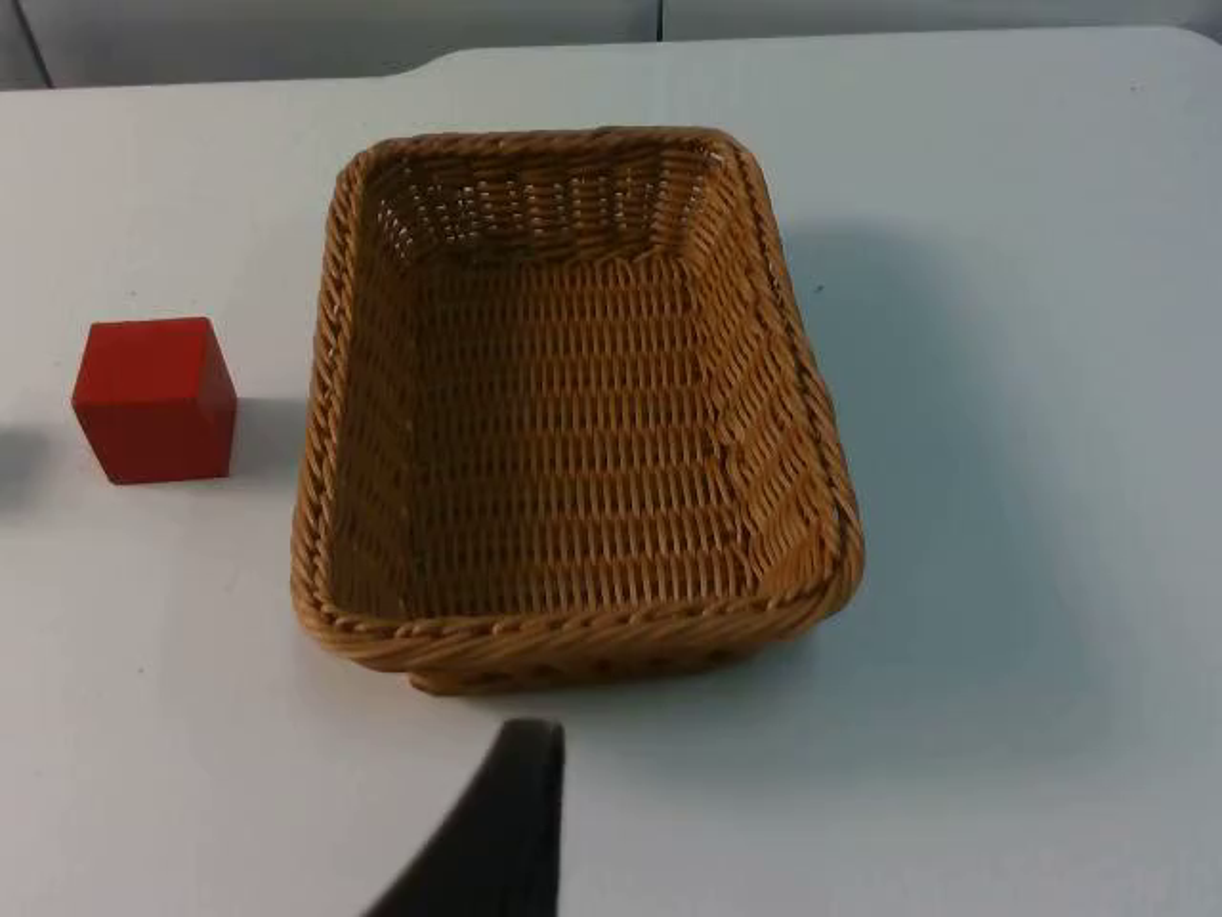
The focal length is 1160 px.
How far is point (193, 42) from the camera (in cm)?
77.9
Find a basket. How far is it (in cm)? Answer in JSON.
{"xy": [575, 402], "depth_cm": 54.7}
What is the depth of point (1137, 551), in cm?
49.4
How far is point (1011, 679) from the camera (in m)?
0.453
